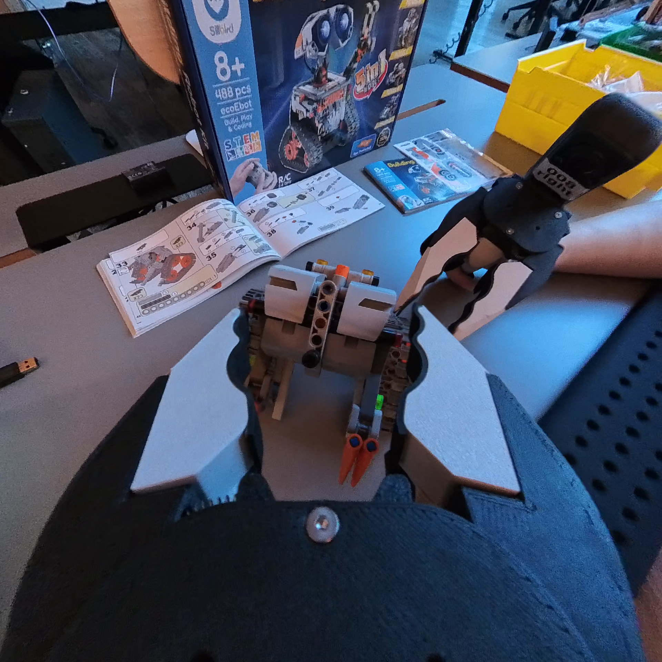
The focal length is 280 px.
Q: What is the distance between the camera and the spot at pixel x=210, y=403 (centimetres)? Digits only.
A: 7.9
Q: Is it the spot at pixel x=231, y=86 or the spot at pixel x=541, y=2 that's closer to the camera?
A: spot at pixel x=231, y=86
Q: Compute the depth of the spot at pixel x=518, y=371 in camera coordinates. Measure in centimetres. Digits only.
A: 28.5
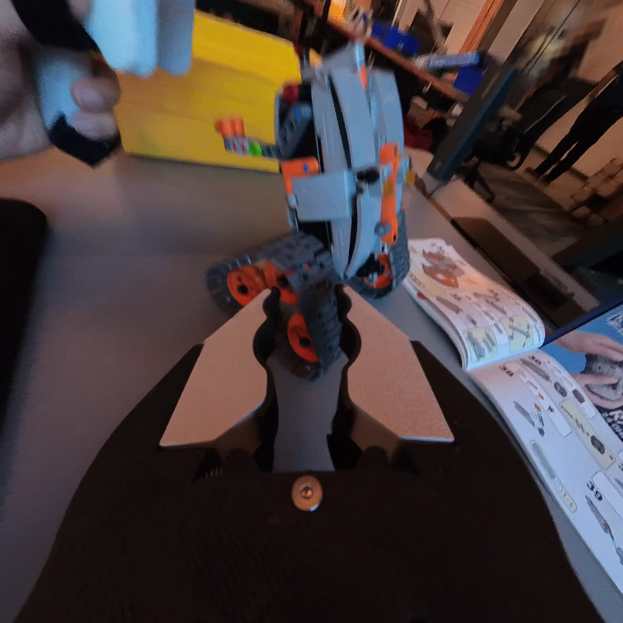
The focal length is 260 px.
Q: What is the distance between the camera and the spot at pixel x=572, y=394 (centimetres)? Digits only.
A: 25.5
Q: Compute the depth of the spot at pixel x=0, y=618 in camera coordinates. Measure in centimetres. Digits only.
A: 9.8
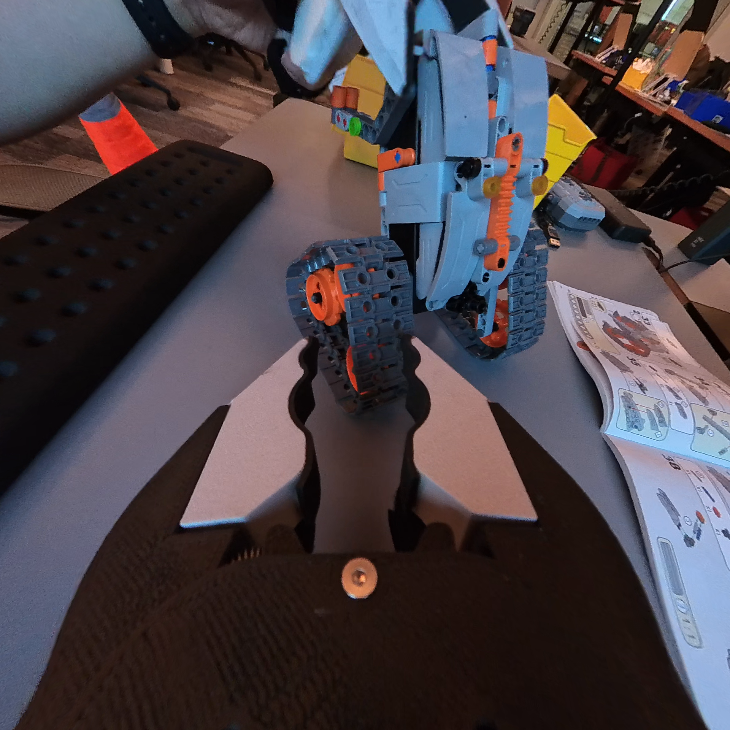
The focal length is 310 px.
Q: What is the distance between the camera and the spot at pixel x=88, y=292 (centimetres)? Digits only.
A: 17.1
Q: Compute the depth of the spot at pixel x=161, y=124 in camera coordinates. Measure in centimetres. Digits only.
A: 182.8
